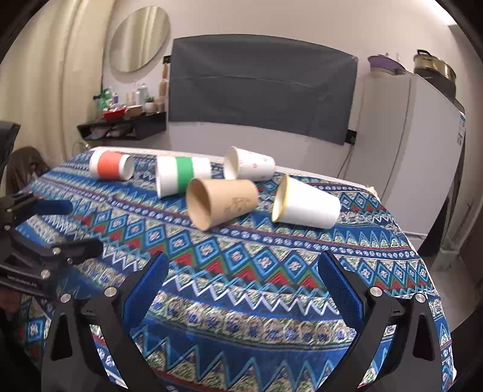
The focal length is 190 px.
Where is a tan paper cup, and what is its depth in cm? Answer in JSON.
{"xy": [213, 202], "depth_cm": 21.5}
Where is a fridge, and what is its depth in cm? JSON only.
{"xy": [391, 161], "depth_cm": 59.0}
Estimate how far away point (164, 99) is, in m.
1.04
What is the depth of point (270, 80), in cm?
90.1
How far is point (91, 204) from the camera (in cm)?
25.8
